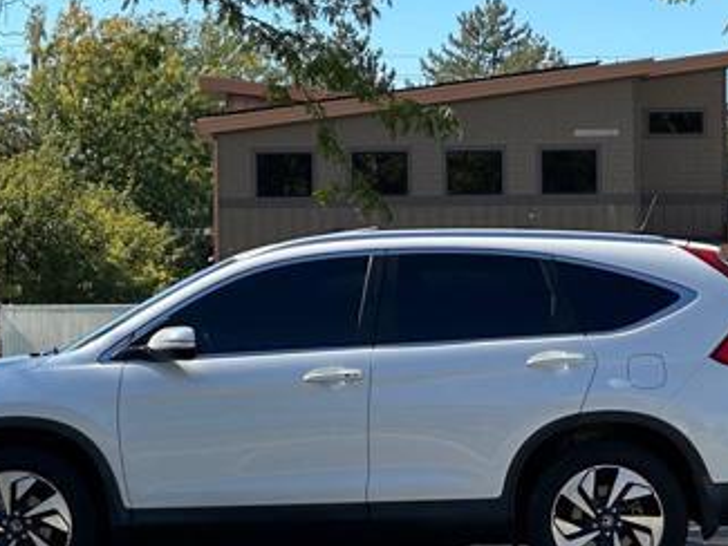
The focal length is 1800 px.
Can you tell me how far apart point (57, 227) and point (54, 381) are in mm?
39053

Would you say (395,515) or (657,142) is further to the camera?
(657,142)

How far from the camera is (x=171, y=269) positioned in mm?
61727

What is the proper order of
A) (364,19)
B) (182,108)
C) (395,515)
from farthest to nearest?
1. (182,108)
2. (364,19)
3. (395,515)

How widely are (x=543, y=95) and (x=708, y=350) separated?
3244 centimetres

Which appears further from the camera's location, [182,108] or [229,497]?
[182,108]

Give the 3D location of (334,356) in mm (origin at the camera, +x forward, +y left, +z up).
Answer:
(8711, 141, -408)

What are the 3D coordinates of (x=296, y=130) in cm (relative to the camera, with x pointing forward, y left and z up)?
(4026, 151, 318)

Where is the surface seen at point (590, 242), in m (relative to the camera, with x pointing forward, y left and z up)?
(9.14, -1.14, 0.15)

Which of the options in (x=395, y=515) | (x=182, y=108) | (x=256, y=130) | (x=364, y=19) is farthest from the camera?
(x=182, y=108)

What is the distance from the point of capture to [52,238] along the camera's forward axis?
47.1 metres

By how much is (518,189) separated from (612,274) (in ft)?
105

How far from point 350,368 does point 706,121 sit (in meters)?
35.0

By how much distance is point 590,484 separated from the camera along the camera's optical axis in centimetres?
871

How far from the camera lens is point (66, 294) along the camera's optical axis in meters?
47.0

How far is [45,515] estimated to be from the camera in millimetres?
8698

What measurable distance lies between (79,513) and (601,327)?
2710 mm

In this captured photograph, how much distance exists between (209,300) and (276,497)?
3.39ft

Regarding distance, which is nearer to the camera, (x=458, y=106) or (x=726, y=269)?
(x=726, y=269)

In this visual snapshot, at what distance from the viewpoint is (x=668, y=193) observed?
42.6 m

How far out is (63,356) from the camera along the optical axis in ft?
28.8

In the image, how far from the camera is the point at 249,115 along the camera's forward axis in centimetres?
3998

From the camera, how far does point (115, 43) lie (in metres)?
69.7
